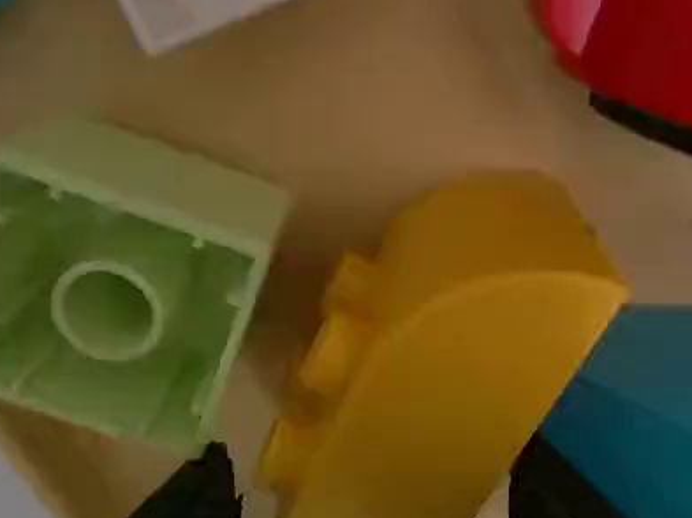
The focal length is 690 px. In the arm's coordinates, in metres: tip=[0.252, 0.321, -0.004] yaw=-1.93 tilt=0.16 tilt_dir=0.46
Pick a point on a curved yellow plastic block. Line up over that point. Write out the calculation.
Curved yellow plastic block: pixel (442, 450)
Going straight down, the gripper lands at: (372, 474)
Error right in the image ≈ 0.009 m
Error up in the image ≈ 0.015 m
Image right, in the arm's axes = (cos(yaw), sin(yaw)) = (cos(-1.93), sin(-1.93)) = (-0.352, -0.936)
Image up, in the arm's axes = (-sin(yaw), cos(yaw)) = (0.936, -0.352)
Move = error right × image right + error up × image up = 0.009 × (-0.352, -0.936) + 0.015 × (0.936, -0.352) = (0.011, -0.014) m
Target = tip + move = (0.252, 0.321) + (0.011, -0.014) = (0.263, 0.307) m
Distance to move = √(0.011² + (-0.014)²) = 0.018 m
Already lined up (within 0.02 m)? 0.018 < 0.02, so yes
